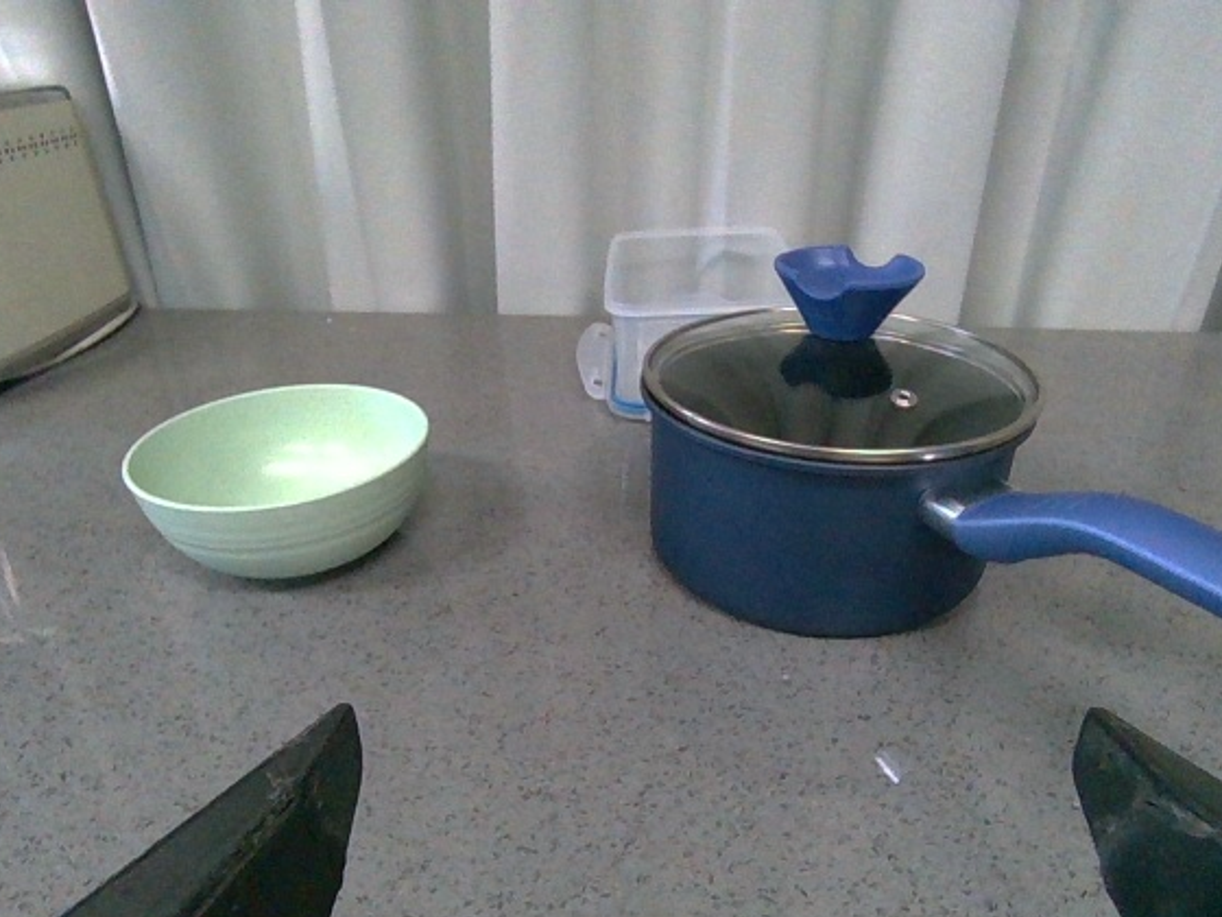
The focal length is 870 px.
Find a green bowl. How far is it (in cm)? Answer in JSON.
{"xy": [282, 481], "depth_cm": 45.6}
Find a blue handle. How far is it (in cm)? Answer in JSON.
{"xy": [843, 295], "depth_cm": 34.0}
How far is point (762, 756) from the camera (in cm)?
30.7
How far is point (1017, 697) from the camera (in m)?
0.333
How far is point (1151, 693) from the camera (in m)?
0.335
